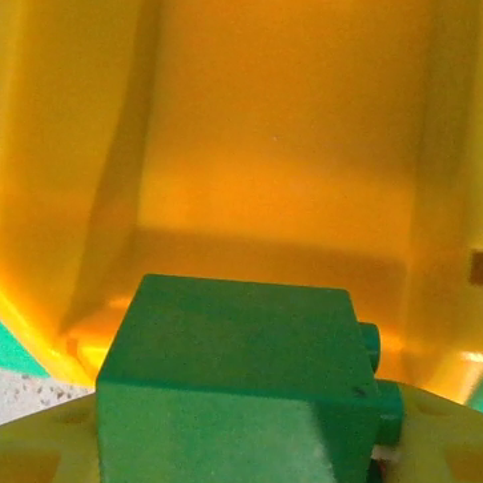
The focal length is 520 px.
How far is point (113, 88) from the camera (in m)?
0.17
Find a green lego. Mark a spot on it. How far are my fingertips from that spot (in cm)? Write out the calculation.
Where the fingertips would meet: pixel (246, 417), depth ≈ 9.3 cm
Green lego: pixel (237, 405), depth ≈ 6.4 cm
Forward = object depth - fingertip depth = 6.4 - 9.3 = -2.9 cm
Right of the fingertips ≈ -0.2 cm
Down from the fingertips ≈ -1.2 cm
Total distance = √(forward² + right² + down²) = √((-2.9)² + (-0.2)² + (-1.2)²) = 3.1 cm
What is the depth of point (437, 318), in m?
0.12
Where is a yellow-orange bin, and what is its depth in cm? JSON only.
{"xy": [37, 99], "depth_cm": 13.4}
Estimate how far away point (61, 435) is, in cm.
7.3
